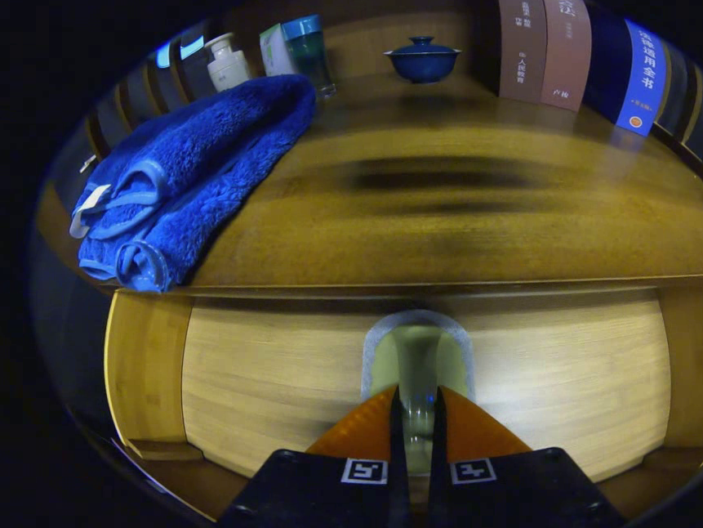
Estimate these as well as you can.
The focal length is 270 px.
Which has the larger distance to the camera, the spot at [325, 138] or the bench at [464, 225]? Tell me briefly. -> My answer is the spot at [325, 138].
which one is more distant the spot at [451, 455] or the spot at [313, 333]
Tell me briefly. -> Farther: the spot at [313, 333]
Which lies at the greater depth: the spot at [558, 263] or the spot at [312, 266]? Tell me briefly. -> My answer is the spot at [312, 266].
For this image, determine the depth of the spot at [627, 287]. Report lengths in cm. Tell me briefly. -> 5.5 cm.
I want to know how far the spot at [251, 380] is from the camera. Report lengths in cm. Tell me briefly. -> Close to 20.3 cm.
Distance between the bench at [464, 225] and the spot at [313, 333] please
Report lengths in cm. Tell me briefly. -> I get 16.2 cm.
